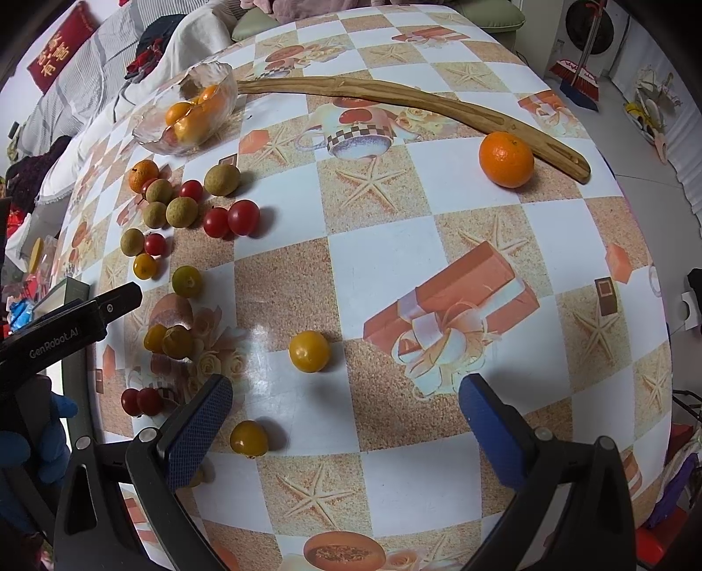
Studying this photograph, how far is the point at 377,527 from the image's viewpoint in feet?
0.39

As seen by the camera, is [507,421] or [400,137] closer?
[507,421]

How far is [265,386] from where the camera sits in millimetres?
149

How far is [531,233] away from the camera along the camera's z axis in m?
0.14

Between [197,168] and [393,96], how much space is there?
7.28 inches

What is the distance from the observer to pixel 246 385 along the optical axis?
151 mm

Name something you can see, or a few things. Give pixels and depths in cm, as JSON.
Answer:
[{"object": "long curved wooden stick", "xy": [394, 94], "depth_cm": 17.0}, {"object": "yellow tomato", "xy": [308, 351], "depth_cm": 13.2}]

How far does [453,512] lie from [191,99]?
458 millimetres

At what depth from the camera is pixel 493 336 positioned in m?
0.13

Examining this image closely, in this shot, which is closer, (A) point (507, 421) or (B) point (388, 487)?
(A) point (507, 421)

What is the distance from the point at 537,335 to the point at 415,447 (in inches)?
3.70

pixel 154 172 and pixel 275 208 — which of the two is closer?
pixel 275 208

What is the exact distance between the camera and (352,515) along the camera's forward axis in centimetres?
12.2

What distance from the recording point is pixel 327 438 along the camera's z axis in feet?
0.45

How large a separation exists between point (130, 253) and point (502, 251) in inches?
11.42

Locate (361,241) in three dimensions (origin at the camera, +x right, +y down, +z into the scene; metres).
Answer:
(0.010, -0.034, 0.157)

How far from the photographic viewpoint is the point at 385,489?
123mm

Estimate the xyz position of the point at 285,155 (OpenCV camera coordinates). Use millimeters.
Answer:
(-46, -111, 184)
